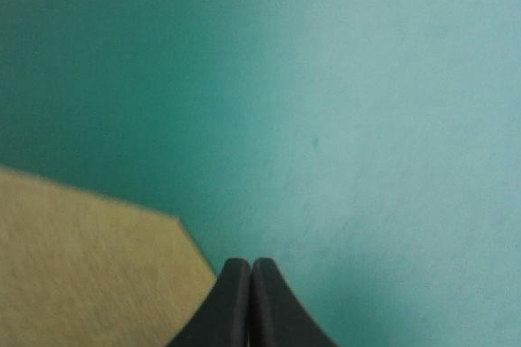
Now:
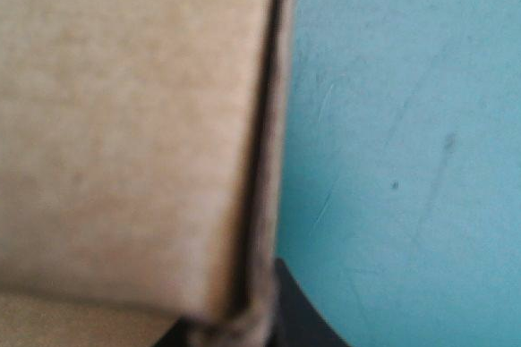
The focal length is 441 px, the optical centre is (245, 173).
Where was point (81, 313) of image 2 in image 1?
out of view
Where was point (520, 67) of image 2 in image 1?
[420, 317]
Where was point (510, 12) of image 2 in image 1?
[401, 260]
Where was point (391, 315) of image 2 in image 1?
out of view
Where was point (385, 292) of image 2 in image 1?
out of view
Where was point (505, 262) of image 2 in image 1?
out of view
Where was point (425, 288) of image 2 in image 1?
out of view
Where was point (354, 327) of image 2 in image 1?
out of view
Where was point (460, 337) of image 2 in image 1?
out of view
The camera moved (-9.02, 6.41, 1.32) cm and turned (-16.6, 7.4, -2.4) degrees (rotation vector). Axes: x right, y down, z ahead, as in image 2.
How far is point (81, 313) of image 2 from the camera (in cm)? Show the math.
In image 1: out of view, so can't triangulate
Depth by eye ≈ 20.6 cm
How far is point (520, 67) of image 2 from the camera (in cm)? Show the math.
In image 1: (420, 317)
Lens distortion: small
Without the rotation = (420, 317) rotated by (16.6, -7.4, 2.4) degrees = (347, 187)
Shift in x = 347 - 520 = -173 px
Pixels from centre = 347 - 245 = 102 px
Depth = (focal length × move right - pixels from centre × move ahead) / shift = (441 × (-9.02) - 102 × 1.32) / (-173) = (-3977.82 - 134.64) / (-173) = -4112.46 / (-173) = 23.8 cm
